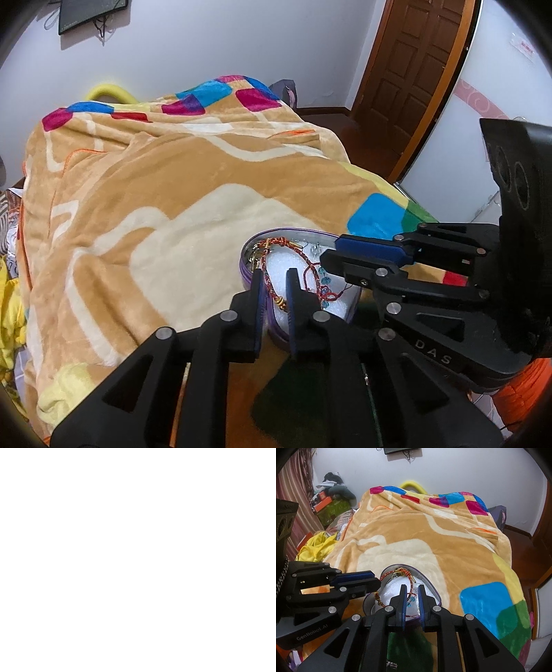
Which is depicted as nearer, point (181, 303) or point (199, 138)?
point (181, 303)

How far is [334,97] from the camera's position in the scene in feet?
5.65

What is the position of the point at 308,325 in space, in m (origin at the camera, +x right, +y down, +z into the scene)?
(0.012, 0.040, 0.075)

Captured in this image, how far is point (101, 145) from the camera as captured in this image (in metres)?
0.31

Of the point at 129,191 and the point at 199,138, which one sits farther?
the point at 199,138

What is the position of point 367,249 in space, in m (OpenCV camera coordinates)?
(0.062, 0.019, 0.135)

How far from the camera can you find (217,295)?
0.537 ft

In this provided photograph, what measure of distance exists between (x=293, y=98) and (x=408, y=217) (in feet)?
4.04

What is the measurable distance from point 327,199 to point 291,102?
3.988 ft

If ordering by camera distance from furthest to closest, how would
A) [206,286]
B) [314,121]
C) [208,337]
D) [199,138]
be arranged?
1. [314,121]
2. [199,138]
3. [206,286]
4. [208,337]

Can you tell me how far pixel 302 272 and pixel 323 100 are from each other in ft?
6.47

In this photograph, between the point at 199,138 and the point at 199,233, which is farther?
the point at 199,138

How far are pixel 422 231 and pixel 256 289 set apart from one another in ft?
0.41

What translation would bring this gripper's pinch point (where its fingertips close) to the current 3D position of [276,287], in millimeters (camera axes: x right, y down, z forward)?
(0, 15, 24)

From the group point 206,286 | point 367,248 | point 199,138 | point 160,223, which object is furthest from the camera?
point 199,138

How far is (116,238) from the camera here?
170 millimetres

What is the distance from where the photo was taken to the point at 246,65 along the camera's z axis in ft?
3.61

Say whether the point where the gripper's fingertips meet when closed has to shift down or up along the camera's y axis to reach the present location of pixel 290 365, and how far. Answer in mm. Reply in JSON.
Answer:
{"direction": "down", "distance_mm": 73}

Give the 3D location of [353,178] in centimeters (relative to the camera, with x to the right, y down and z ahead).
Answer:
(10.7, -6.2, 28.0)

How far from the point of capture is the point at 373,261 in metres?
0.12

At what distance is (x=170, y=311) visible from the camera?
14.5 centimetres

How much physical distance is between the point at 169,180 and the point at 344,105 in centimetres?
219.3

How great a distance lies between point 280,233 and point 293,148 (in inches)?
7.87

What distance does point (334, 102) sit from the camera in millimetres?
1773

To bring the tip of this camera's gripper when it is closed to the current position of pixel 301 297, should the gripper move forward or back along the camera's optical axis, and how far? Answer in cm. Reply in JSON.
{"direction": "back", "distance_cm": 3.8}

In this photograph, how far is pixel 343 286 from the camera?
0.15 m

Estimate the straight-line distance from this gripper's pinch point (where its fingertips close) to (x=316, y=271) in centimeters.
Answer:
4.9
